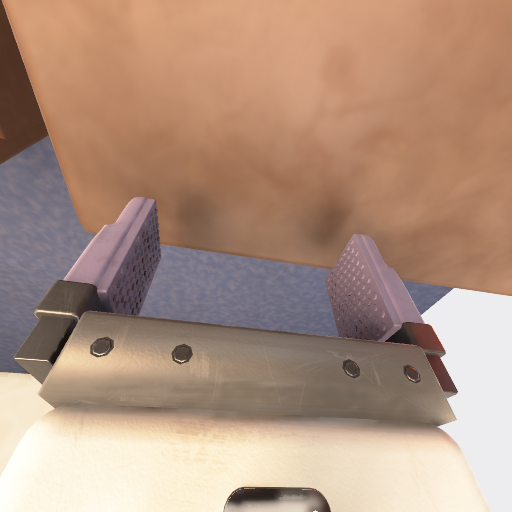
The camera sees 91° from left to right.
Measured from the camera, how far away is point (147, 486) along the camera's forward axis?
1.65 inches

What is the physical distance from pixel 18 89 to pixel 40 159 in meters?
0.538

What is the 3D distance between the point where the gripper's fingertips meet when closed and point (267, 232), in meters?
0.026

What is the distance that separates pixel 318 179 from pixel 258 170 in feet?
0.103

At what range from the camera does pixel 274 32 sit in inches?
3.52

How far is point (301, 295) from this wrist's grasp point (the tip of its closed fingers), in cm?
152.6

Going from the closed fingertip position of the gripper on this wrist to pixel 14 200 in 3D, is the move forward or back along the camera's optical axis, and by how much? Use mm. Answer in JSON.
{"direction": "forward", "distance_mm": 982}

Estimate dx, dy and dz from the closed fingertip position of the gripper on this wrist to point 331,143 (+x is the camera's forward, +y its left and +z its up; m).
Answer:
(-0.015, -0.037, 0.047)

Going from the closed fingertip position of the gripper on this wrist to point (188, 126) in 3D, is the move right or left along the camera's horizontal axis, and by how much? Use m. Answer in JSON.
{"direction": "left", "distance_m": 0.028}

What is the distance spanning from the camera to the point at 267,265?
1.410m

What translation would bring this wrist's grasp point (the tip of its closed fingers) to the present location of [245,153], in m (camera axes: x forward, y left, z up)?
(-0.012, 0.003, 0.044)

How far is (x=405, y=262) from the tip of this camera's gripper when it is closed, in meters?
0.113

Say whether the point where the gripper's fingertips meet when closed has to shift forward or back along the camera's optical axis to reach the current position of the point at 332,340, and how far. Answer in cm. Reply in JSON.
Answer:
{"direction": "back", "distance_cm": 6.1}

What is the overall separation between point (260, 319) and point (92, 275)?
1790 mm

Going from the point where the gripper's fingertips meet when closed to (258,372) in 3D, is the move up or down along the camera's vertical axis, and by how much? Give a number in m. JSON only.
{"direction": "down", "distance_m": 0.033}

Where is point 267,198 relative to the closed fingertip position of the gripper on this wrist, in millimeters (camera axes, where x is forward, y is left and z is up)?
(6, -8, 26)

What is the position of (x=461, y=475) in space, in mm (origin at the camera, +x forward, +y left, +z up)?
(52, -43, -46)

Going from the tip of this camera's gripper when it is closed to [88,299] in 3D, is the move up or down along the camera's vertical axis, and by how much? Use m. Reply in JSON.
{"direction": "down", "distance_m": 0.018}

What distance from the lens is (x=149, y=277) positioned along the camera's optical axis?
0.117 meters

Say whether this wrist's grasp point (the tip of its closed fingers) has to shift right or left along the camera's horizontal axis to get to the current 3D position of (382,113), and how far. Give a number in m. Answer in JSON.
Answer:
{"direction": "right", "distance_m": 0.056}
